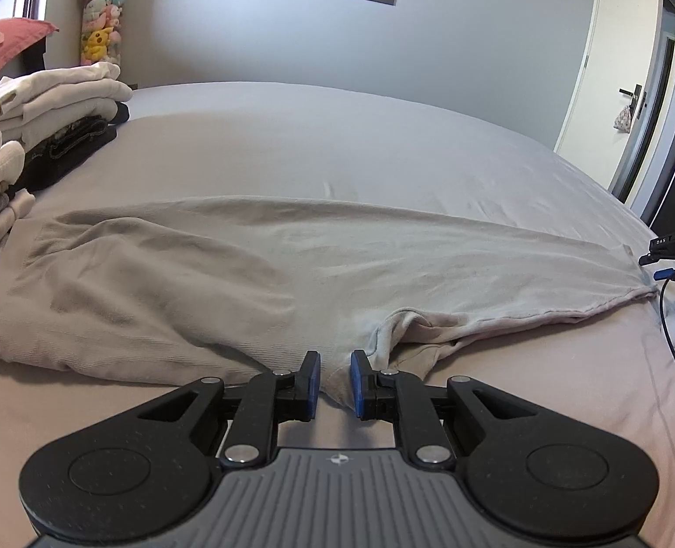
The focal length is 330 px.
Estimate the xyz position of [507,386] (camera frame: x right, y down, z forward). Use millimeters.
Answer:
(116, 76, 191)

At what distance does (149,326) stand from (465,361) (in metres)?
0.205

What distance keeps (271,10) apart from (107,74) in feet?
4.731

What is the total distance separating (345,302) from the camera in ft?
0.748

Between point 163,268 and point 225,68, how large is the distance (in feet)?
5.993

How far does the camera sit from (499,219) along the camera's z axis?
0.388m

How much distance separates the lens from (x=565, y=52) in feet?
4.653

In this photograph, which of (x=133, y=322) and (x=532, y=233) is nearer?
(x=133, y=322)

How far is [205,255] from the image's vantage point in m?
0.236

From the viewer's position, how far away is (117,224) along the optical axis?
0.736 feet

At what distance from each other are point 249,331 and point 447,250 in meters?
0.206

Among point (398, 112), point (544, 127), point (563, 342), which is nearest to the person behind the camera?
point (563, 342)

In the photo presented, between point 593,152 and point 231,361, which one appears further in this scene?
point 593,152

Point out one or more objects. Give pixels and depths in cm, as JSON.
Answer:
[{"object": "grey shirt", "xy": [294, 278], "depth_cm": 23.9}, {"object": "bed", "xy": [337, 134], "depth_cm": 54.3}]

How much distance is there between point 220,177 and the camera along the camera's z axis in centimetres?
35.3

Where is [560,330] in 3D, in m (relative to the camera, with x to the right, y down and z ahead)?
(0.201, 0.050, 0.242)

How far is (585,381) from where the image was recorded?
19.9 centimetres

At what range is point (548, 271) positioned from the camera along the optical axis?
31.3cm
